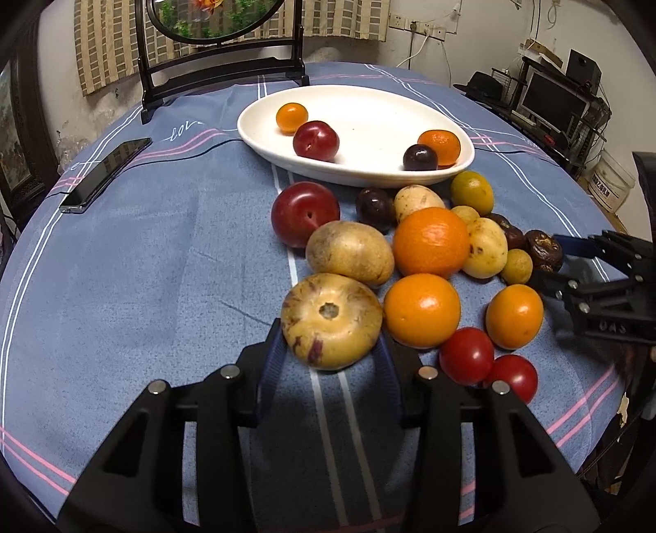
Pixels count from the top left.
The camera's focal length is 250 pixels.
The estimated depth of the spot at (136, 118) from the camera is 34.9 cm.
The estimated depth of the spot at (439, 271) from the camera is 12.3 cm.
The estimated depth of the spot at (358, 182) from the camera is 17.5 cm.
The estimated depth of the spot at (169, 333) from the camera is 11.6 cm.
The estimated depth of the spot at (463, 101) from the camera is 43.3 cm.
